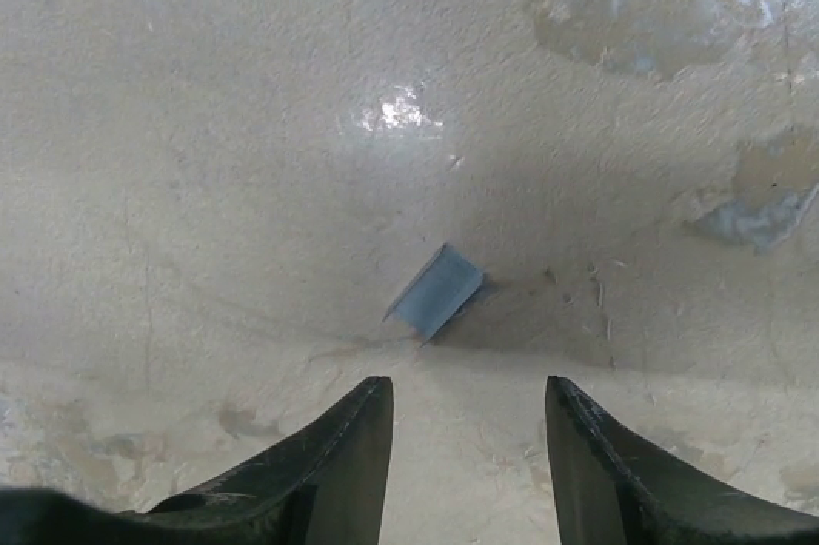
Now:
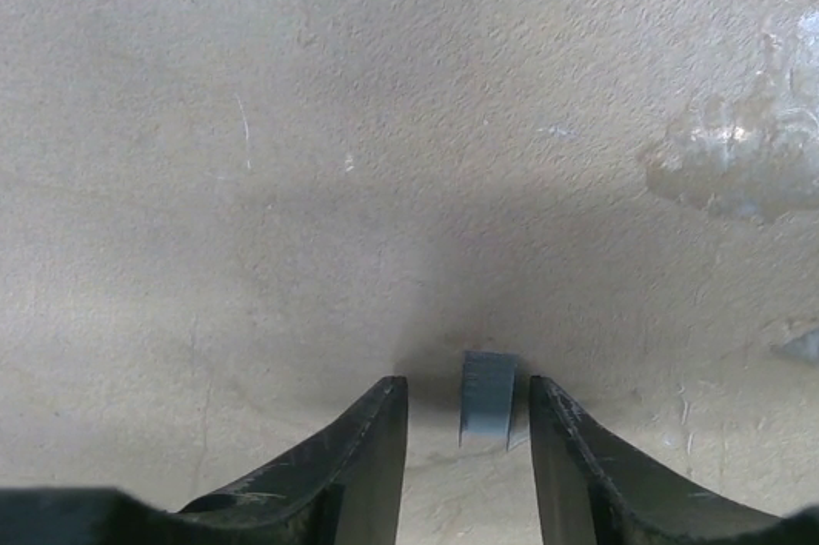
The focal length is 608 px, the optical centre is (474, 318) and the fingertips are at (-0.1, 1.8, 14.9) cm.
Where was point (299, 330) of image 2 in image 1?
[220, 204]
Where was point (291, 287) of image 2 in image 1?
[207, 158]
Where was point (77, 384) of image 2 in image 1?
[31, 261]
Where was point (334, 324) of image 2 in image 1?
[251, 197]
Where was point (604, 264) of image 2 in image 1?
[502, 129]
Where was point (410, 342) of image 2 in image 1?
[322, 217]
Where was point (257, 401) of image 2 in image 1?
[192, 279]
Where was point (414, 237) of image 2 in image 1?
[315, 103]
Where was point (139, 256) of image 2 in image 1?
[65, 127]
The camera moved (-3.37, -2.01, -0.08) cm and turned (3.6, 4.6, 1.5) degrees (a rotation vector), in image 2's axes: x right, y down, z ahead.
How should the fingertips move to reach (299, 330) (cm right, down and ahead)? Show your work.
Same point in image 1: (220, 204)
Lens distortion: small
Corrected for the turn = (220, 204) rotated by (-3.6, -4.6, -1.5) degrees = (161, 247)
Shift in x = 161 - 299 = -138 px
Pixels from centre = 161 - 474 = -313 px
Depth = (focal length × move right - pixels from centre × move ahead) / shift = (608 × (-3.37) - (-313) × (-0.08)) / (-138) = (-2048.96 - 25.04) / (-138) = -2074 / (-138) = 15.0 cm
Right of the camera = (x - centre x) × depth / focal length = (299 - 474) × 15.0 / 608 = -4.3 cm
Down from the camera = (y - centre y) × depth / focal length = (330 - 318) × 15.0 / 608 = 0.3 cm
Offset = (right, down, depth) - fingertips = (-4.3, 0.3, 15.0) - (-0.1, 1.8, 14.9) = (-4.2, -1.5, 0.1) cm
Is that point where the fingertips would close? maybe
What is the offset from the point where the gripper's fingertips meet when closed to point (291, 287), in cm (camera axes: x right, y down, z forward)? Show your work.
Same point in image 1: (207, 158)
Lens distortion: small
Corrected for the turn = (207, 158) rotated by (-3.6, -4.6, -1.5) degrees = (147, 201)
Shift in x = 147 - 291 = -144 px
Pixels from centre = 147 - 474 = -327 px
Depth = (focal length × move right - pixels from centre × move ahead) / shift = (608 × (-3.37) - (-327) × (-0.08)) / (-144) = (-2048.96 - 26.16) / (-144) = -2075.12 / (-144) = 14.4 cm
Right of the camera = (x - centre x) × depth / focal length = (291 - 474) × 14.4 / 608 = -4.3 cm
Down from the camera = (y - centre y) × depth / focal length = (287 - 318) × 14.4 / 608 = -0.7 cm
Offset = (right, down, depth) - fingertips = (-4.3, -0.7, 14.4) - (-0.1, 1.8, 14.9) = (-4.2, -2.5, -0.5) cm
Is that point where the fingertips would close? no
